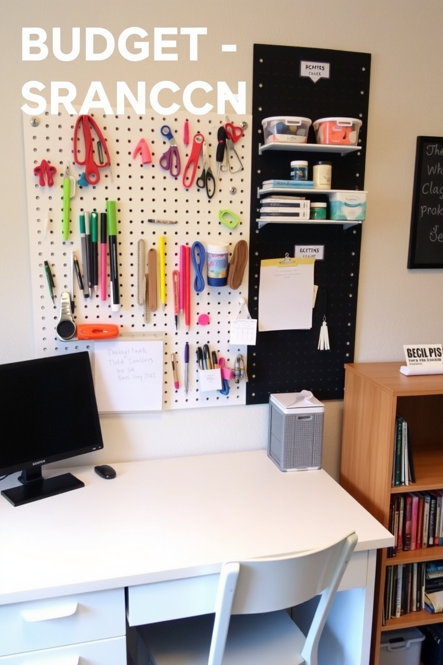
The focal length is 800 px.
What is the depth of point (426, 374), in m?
1.97
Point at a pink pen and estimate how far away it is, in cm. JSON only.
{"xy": [103, 257], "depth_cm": 187.4}
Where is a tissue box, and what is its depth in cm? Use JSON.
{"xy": [295, 431], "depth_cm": 193.9}
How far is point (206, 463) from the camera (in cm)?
198.5
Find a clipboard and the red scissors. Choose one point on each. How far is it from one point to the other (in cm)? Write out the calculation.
Clipboard: pixel (286, 294), depth ~ 200.3 cm
Red scissors: pixel (89, 148), depth ~ 183.0 cm
Offset across the image ~ 56.3 cm
Depth offset = 200.3 - 183.0 = 17.3 cm
Distance = sqrt(offset across the image**2 + depth offset**2) = sqrt(56.3**2 + 17.3**2) = 58.9 cm
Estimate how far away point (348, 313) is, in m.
2.07
